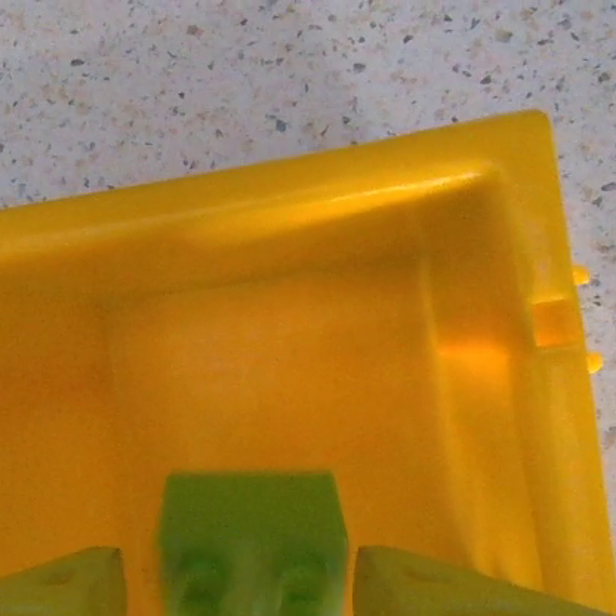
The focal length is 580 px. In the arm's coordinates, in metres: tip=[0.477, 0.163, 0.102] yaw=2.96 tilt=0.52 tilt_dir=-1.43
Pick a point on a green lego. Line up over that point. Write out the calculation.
Green lego: at (252, 544)
Where the gripper would land: (245, 564)
Offset right in the image ≈ 0.001 m
Offset up in the image ≈ 0.004 m
Image right, in the arm's axes = (cos(yaw), sin(yaw)) = (cos(2.96), sin(2.96)) = (-0.984, 0.181)
Image up, in the arm's axes = (-sin(yaw), cos(yaw)) = (-0.181, -0.984)
Move = offset right · image right + offset up · image up = 0.001 · (-0.984, 0.181) + 0.004 · (-0.181, -0.984) = (-0.002, -0.004) m
Goal = tip + move = (0.477, 0.163) + (-0.002, -0.004) = (0.475, 0.159) m
Distance to move = √((-0.002)² + (-0.004)²) = 0.004 m
Lined up before moving (within 0.02 m)? 0.004 < 0.02, so yes
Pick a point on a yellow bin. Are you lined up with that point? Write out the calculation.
Yellow bin: at (357, 311)
Where the gripper would land: (245, 564)
Offset right in the image ≈ 0.021 m
Offset up in the image ≈ 0.052 m
Image right, in the arm's axes = (cos(yaw), sin(yaw)) = (cos(2.96), sin(2.96)) = (-0.984, 0.181)
Image up, in the arm's axes = (-sin(yaw), cos(yaw)) = (-0.181, -0.984)
Move = offset right · image right + offset up · image up = 0.021 · (-0.984, 0.181) + 0.052 · (-0.181, -0.984) = (-0.030, -0.047) m
Goal = tip + move = (0.477, 0.163) + (-0.030, -0.047) = (0.447, 0.116) m
Distance to move = √((-0.030)² + (-0.047)²) = 0.056 m
Lined up (within 0.02 m)? 0.056 ≥ 0.02, so no
